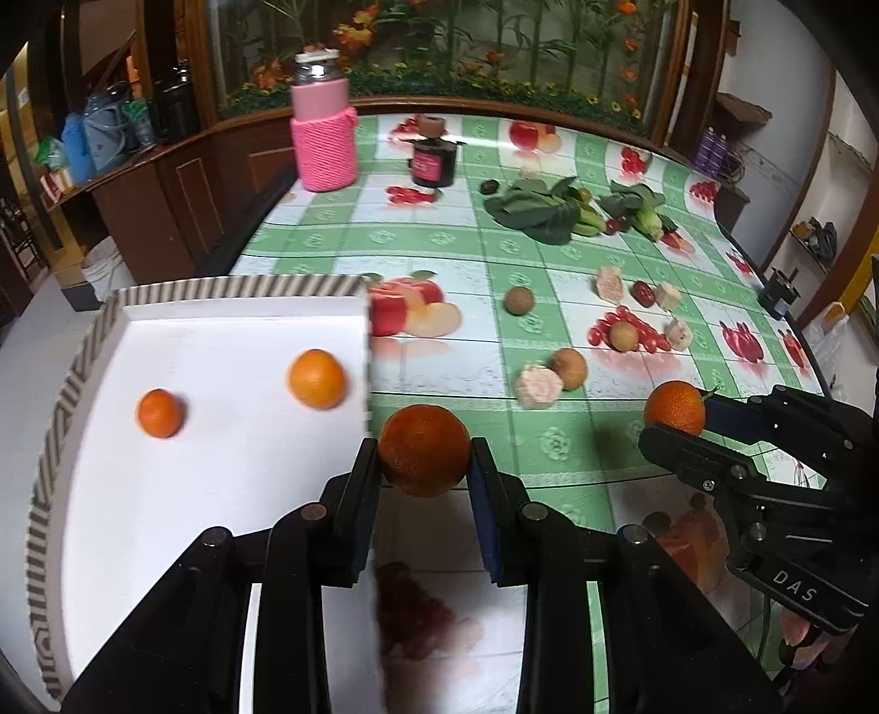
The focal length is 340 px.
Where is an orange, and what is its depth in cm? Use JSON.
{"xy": [316, 380], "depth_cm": 17.9}
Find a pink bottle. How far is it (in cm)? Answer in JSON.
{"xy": [324, 120], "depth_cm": 30.1}
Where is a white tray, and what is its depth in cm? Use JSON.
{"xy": [148, 489], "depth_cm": 14.3}
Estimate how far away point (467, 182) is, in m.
0.41
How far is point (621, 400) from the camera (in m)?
0.21
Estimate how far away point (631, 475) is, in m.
0.18
